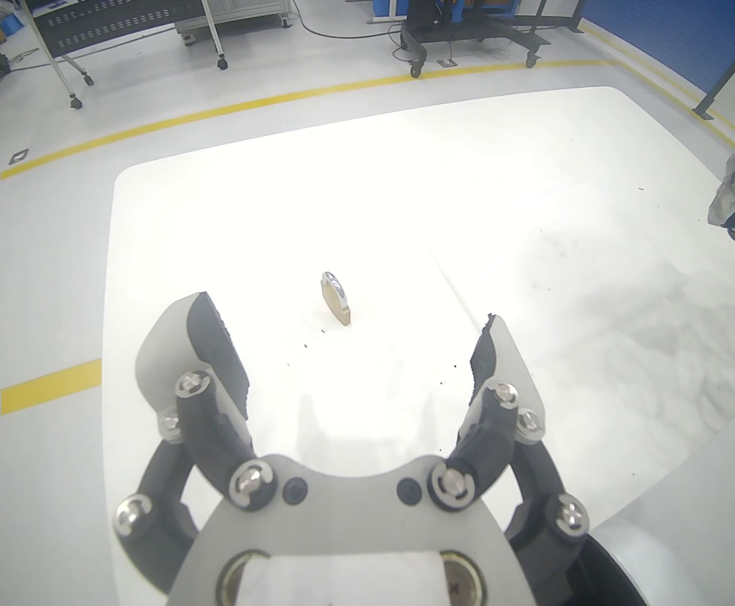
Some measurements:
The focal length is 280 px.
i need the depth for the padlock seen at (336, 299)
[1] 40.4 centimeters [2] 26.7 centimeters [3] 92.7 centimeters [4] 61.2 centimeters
[2]
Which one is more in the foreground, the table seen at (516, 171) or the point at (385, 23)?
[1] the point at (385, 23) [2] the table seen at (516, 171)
[2]
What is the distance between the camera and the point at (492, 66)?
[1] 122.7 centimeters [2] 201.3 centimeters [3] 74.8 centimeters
[2]
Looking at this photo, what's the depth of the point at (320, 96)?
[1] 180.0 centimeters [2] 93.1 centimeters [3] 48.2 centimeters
[1]
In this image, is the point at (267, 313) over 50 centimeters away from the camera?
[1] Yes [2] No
[2]
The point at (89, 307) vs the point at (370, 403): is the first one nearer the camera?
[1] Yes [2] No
[2]
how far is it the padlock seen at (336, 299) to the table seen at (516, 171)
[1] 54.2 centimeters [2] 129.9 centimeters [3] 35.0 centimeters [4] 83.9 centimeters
[3]
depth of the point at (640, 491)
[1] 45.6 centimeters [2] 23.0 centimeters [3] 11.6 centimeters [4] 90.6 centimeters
[2]
